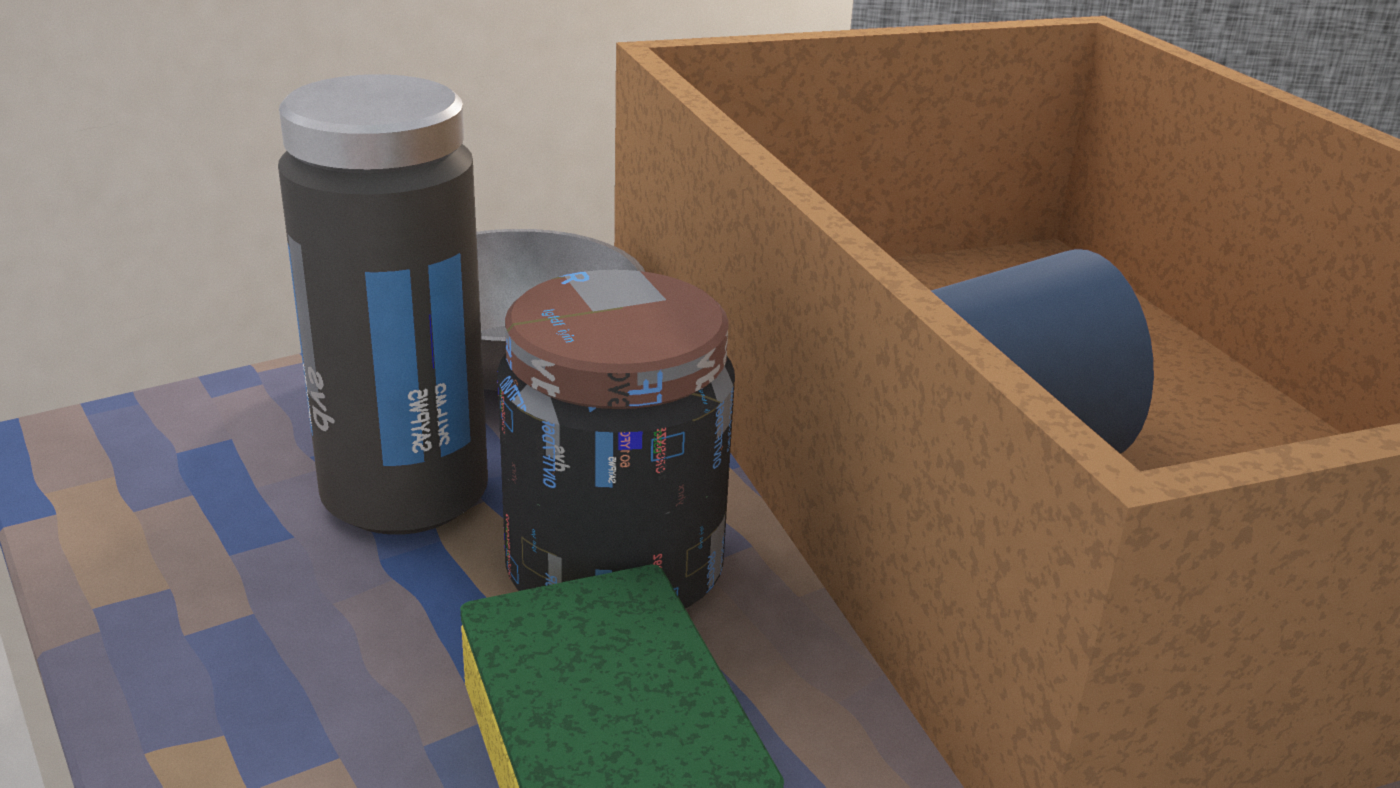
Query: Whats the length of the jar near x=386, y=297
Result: About 154 mm.
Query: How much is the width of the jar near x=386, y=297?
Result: That'd be about 58 mm.
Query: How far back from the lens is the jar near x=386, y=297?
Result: I'd estimate 410 mm.
